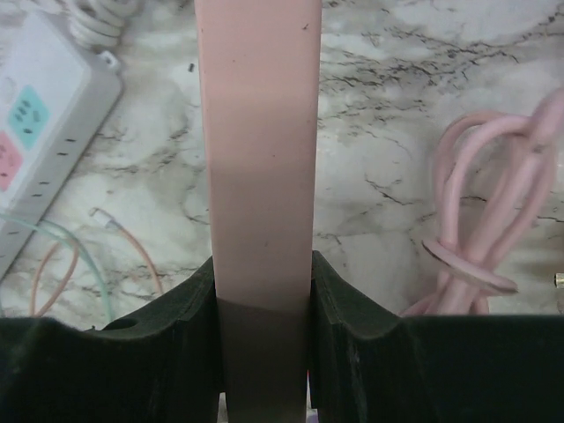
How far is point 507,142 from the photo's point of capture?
0.575 feet

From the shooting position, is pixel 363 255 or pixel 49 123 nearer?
pixel 363 255

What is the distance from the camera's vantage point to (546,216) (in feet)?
0.563

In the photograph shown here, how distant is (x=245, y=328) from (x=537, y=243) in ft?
0.522

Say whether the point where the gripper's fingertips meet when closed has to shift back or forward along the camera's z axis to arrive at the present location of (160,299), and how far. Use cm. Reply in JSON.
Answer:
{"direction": "back", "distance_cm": 5.6}

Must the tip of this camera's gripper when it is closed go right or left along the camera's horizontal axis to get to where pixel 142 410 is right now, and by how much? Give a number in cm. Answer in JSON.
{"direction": "left", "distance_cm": 1.9}

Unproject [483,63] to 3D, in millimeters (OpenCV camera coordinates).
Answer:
(102, -77, 176)

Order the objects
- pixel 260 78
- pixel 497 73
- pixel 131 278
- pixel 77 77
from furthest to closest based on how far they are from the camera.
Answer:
1. pixel 131 278
2. pixel 77 77
3. pixel 497 73
4. pixel 260 78

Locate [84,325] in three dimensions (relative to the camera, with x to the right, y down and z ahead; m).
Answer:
(-0.165, 0.092, 0.282)

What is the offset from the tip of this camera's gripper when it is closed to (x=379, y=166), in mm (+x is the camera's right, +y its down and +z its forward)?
(60, -47, 48)

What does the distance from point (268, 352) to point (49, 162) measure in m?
0.232

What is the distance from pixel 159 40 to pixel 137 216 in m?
0.126

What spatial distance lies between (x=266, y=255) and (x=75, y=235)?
0.249 metres

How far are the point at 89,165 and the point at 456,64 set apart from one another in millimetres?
261

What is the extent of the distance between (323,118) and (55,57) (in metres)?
0.186

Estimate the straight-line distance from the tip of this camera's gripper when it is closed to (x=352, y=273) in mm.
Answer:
76

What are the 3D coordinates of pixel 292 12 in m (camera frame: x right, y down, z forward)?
(0.002, -0.041, 0.071)

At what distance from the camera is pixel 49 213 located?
286 millimetres

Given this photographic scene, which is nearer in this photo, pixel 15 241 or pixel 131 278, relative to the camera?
pixel 131 278

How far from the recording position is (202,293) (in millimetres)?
96

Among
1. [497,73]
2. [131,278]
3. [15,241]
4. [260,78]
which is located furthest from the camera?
[15,241]

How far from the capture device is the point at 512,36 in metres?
0.171

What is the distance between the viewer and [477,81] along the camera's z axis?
178 millimetres

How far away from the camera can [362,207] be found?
0.201 meters

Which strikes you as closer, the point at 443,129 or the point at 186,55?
the point at 443,129

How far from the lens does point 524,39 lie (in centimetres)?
17.0

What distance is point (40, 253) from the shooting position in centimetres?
29.4
